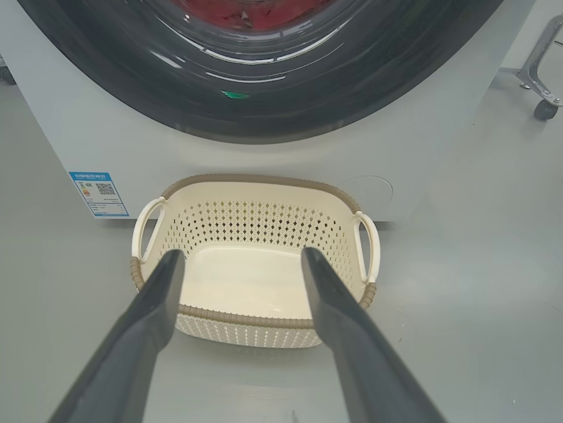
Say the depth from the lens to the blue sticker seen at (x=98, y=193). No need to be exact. 44 cm from the camera.
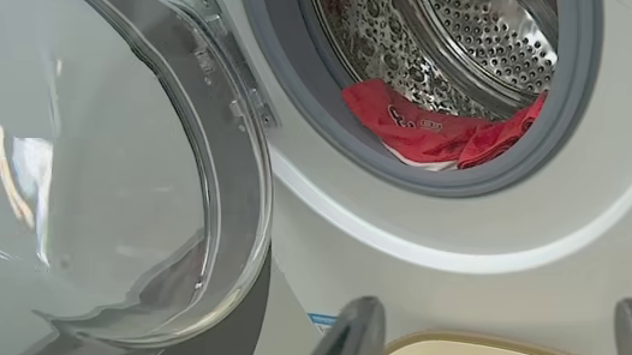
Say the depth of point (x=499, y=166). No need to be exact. 47 cm from the camera.
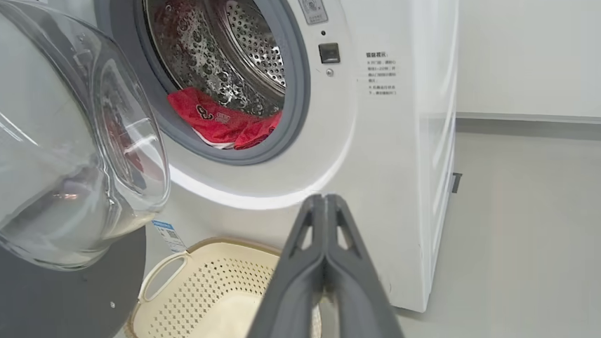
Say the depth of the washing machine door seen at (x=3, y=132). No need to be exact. 24 cm from the camera.
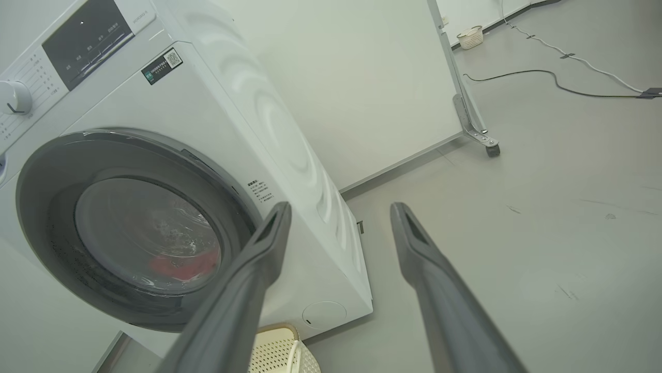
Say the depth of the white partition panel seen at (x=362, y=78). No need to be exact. 87 cm from the camera.
